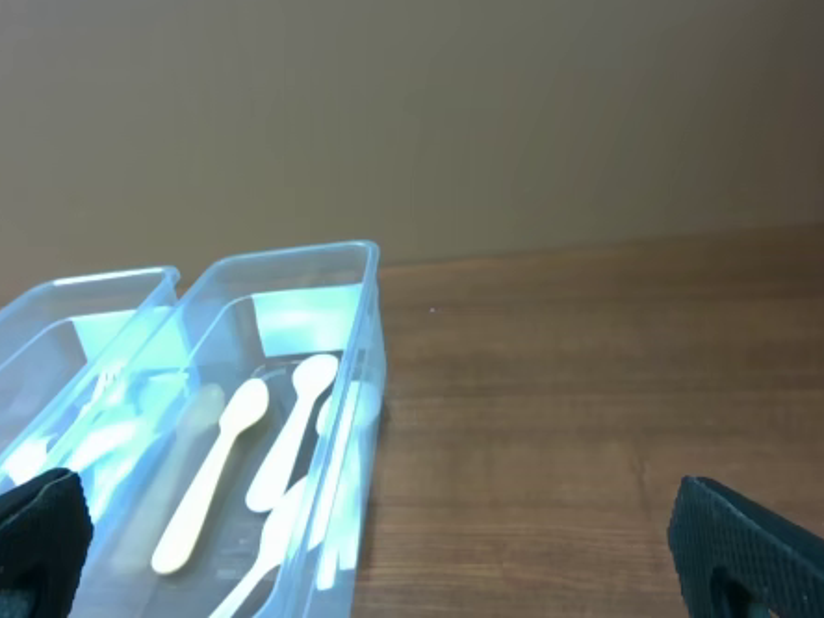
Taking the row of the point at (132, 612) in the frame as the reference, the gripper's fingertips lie above it.
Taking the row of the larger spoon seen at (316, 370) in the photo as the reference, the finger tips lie below it.
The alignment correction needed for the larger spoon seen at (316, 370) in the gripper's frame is 5.0 cm to the left and 18.4 cm down.
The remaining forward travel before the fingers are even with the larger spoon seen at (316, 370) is 32.3 cm.
